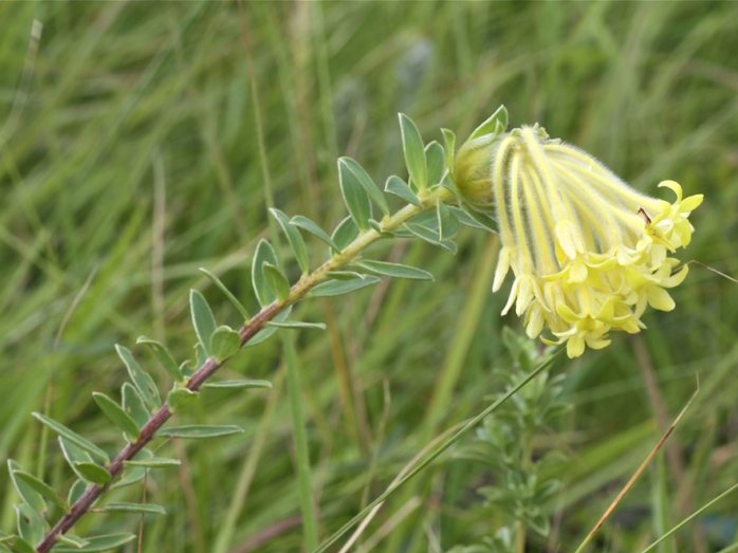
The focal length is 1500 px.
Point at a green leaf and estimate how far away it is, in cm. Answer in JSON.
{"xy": [200, 431], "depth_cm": 23.2}
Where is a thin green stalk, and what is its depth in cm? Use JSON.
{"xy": [215, 366], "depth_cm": 22.9}
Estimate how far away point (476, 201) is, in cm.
22.5
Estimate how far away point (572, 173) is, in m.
0.224
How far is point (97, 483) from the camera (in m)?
0.228
